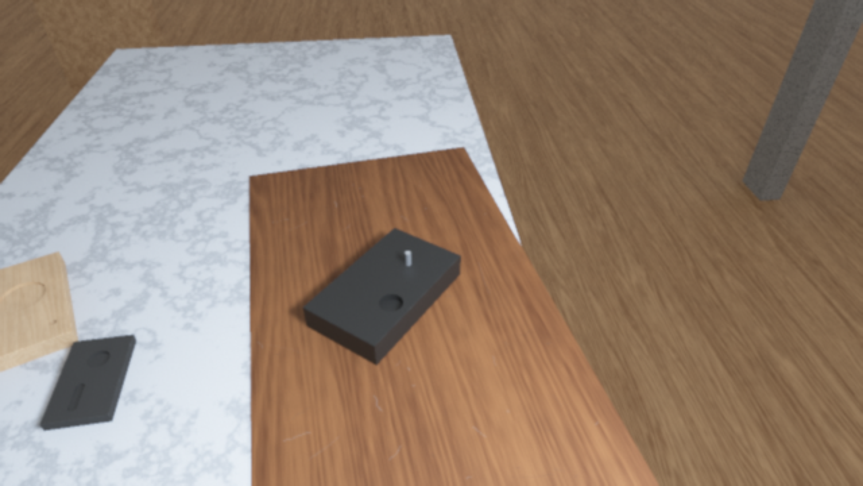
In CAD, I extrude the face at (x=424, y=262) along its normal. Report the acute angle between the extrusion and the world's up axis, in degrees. 0
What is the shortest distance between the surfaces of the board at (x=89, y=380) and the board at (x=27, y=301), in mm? 5
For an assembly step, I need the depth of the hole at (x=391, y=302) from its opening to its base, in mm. 7
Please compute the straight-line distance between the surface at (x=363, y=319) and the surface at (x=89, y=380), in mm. 247
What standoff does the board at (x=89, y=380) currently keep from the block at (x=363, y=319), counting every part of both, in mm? 163
